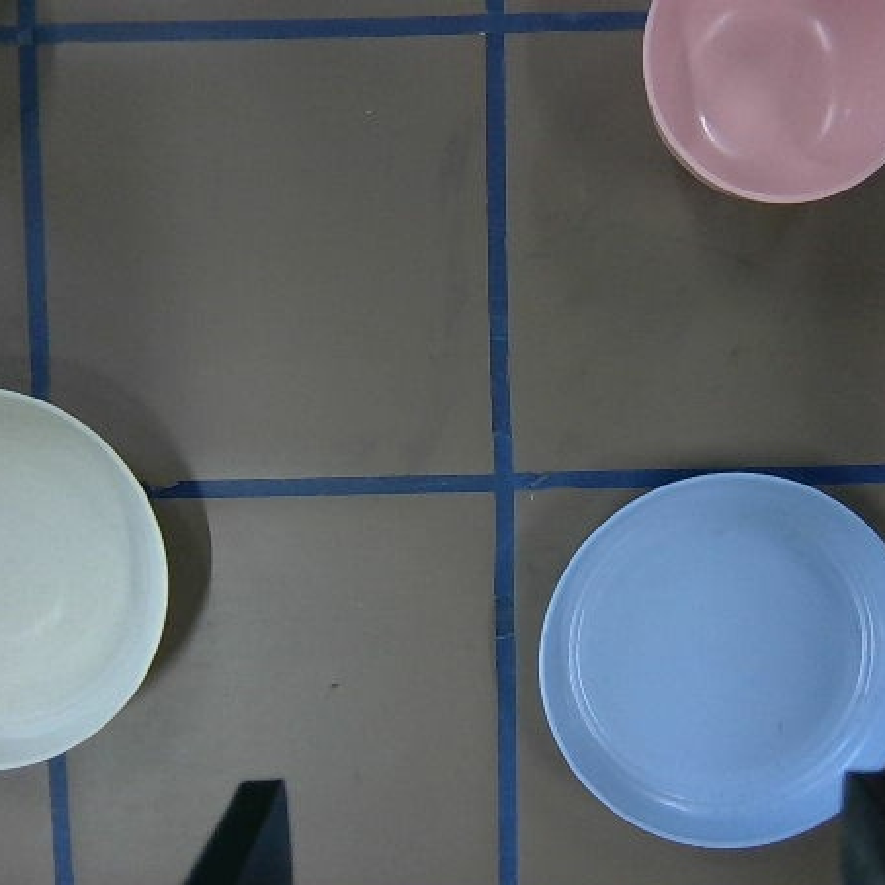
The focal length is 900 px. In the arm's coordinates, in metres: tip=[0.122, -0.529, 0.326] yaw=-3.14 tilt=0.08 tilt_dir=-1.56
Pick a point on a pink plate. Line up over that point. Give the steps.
Pink plate: at (782, 98)
Where the gripper would land: (518, 566)
Offset right in the picture ~ 0.141 m
Offset up in the picture ~ 0.245 m
Picture right, in the arm's axes = (cos(yaw), sin(yaw)) = (cos(-3.14), sin(-3.14)) = (-1.000, -0.002)
Picture up, in the arm's axes = (-sin(yaw), cos(yaw)) = (0.002, -1.000)
Move = offset right * picture right + offset up * picture up = 0.141 * (-1.000, -0.002) + 0.245 * (0.002, -1.000) = (-0.141, -0.245) m
New position = tip + move = (0.122, -0.529) + (-0.141, -0.245) = (-0.019, -0.774) m
Length of the move = sqrt((-0.141)**2 + (-0.245)**2) = 0.283 m
Already lined up (within 0.02 m)? 0.283 >= 0.02, so no
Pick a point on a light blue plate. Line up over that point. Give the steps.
Light blue plate: at (733, 635)
Where the gripper would land: (518, 566)
Offset right in the picture ~ 0.116 m
Offset up in the picture ~ -0.039 m
Picture right, in the arm's axes = (cos(yaw), sin(yaw)) = (cos(-3.14), sin(-3.14)) = (-1.000, -0.002)
Picture up, in the arm's axes = (-sin(yaw), cos(yaw)) = (0.002, -1.000)
Move = offset right * picture right + offset up * picture up = 0.116 * (-1.000, -0.002) + (-0.039) * (0.002, -1.000) = (-0.116, 0.039) m
New position = tip + move = (0.122, -0.529) + (-0.116, 0.039) = (0.006, -0.490) m
Length of the move = sqrt((-0.116)**2 + 0.039**2) = 0.122 m
Already lined up (within 0.02 m)? 0.122 >= 0.02, so no
